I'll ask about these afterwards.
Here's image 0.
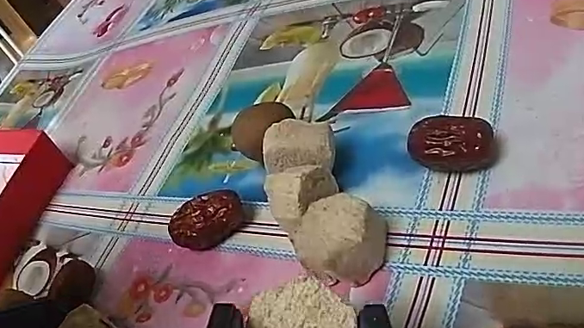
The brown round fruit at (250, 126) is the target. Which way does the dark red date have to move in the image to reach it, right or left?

left

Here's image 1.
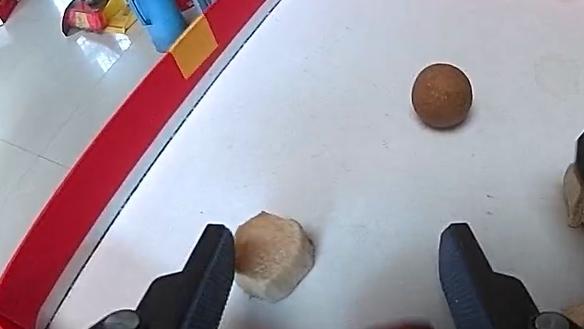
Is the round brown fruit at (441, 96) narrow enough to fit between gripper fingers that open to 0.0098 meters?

no

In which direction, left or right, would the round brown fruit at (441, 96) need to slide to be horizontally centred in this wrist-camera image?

left

